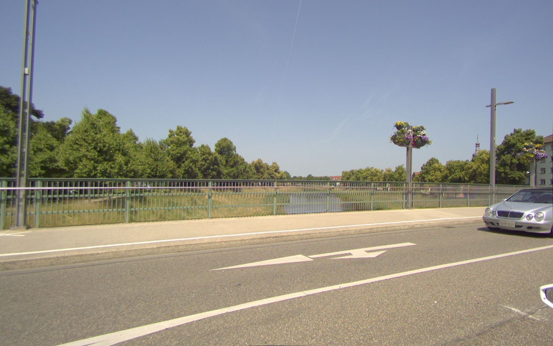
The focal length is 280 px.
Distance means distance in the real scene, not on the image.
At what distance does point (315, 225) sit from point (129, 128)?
215 ft

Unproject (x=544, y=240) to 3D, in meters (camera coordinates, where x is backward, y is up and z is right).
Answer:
(-7.26, -1.61, 6.80)

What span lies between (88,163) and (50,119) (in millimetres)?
25069

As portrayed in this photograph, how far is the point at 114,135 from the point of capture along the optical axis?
3213 centimetres

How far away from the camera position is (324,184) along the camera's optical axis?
11.7 metres

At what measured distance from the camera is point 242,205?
10.3 m

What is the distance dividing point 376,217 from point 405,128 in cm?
586

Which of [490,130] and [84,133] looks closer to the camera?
[490,130]

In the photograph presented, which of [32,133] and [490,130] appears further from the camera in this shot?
[32,133]

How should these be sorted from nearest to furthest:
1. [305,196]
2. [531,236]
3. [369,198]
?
[531,236]
[305,196]
[369,198]

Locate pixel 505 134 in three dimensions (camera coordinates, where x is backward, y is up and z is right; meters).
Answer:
(-77.21, 10.72, 61.64)

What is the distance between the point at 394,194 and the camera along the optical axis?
13.9 m

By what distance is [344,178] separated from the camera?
40.7 ft

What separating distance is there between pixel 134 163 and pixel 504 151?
290 ft

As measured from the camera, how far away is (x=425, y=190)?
14793 millimetres

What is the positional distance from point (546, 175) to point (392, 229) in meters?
92.9

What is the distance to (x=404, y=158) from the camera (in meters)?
14.2

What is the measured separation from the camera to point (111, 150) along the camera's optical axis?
2722 centimetres

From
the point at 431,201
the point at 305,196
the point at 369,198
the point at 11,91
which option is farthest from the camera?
the point at 11,91

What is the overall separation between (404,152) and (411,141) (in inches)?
24.2

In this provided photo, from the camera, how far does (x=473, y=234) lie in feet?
26.6

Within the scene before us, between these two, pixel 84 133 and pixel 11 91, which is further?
pixel 11 91

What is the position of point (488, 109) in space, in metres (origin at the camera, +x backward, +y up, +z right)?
(-17.64, 3.95, 13.04)
